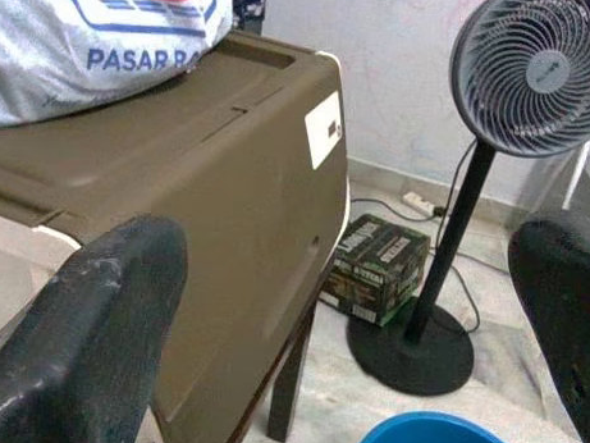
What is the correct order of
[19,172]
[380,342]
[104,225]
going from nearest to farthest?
[104,225], [19,172], [380,342]

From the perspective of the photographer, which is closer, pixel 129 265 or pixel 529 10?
pixel 129 265

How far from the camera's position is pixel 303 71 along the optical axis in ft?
1.591

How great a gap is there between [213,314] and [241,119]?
0.452ft

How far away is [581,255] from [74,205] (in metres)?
0.231

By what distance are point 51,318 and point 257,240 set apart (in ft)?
1.057

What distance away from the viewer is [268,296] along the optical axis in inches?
16.42

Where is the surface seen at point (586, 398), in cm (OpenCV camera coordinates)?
(4.4, 2.7, 7.7)

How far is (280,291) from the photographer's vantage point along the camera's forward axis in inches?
17.26

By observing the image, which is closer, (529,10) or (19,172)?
(19,172)

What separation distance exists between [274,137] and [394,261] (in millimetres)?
825

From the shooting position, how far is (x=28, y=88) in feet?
1.071

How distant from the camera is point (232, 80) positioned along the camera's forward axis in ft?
1.535

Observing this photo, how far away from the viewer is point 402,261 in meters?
1.177

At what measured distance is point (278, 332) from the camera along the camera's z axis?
45.0 cm

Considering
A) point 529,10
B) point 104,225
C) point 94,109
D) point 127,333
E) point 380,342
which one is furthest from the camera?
point 380,342

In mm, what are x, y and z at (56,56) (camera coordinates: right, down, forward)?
(-147, -102, 326)

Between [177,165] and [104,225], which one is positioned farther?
[177,165]

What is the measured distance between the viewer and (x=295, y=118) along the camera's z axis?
43.4 centimetres

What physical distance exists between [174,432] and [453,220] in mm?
799

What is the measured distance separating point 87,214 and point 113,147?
0.287 feet

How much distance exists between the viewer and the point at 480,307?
1.305 meters

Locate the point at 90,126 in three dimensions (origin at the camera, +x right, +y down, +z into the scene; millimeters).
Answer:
(-136, -63, 350)
